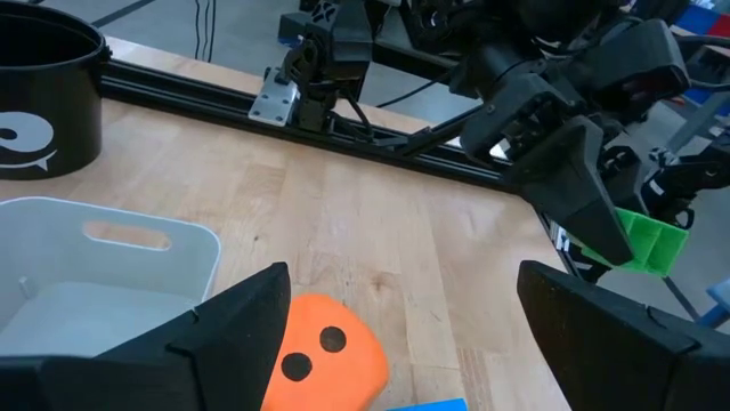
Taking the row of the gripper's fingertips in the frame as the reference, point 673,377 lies below it.
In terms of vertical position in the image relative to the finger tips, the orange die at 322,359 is further down.
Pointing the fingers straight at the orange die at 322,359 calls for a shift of 0.037 metres to the left and 0.100 metres down.
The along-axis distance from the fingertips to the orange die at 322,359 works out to 0.076 metres.
